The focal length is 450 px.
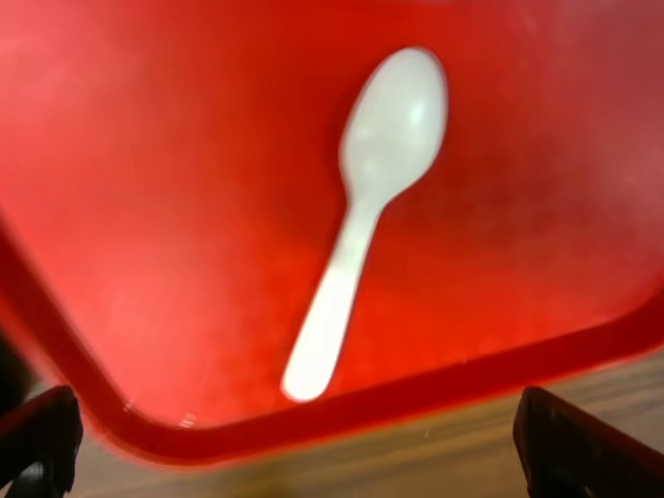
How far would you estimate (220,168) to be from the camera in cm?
16.2

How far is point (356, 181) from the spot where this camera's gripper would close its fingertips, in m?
0.09

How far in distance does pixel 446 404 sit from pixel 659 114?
14.9cm

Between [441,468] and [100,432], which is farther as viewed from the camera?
[441,468]

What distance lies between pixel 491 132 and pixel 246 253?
0.343 ft

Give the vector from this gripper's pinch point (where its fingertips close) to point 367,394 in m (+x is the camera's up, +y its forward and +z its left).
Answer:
(-0.039, 0.131, -0.025)

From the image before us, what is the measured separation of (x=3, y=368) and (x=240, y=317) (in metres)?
0.11

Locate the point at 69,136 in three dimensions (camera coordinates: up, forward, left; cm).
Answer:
(3.9, 14.9, 9.1)

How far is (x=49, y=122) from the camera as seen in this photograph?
146 millimetres

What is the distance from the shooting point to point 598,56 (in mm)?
162

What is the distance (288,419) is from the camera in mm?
225

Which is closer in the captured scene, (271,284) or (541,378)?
(271,284)

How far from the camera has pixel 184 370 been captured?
20.7 cm

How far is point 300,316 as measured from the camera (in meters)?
0.20

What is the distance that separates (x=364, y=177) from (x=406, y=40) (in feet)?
0.15

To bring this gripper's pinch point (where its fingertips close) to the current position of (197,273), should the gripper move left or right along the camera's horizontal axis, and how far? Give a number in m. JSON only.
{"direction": "left", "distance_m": 0.048}

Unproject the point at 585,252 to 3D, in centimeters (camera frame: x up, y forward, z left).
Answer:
(-0.2, 20.4, -11.1)

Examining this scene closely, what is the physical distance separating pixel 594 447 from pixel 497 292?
0.14 m

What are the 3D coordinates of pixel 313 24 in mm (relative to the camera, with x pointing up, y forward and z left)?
(72, 143, 6)

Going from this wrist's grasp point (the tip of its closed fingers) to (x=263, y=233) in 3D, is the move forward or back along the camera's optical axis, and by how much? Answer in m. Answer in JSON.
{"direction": "forward", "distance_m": 0.083}

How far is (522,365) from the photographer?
223mm

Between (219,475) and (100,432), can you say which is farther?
(219,475)

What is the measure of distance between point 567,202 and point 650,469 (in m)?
0.14

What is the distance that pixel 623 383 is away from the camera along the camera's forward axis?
0.26 metres

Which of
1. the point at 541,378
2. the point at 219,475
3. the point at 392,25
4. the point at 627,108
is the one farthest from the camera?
the point at 219,475

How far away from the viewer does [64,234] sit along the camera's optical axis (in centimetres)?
16.6

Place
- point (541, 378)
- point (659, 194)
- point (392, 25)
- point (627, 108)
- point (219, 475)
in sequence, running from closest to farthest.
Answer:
point (392, 25) → point (627, 108) → point (659, 194) → point (541, 378) → point (219, 475)
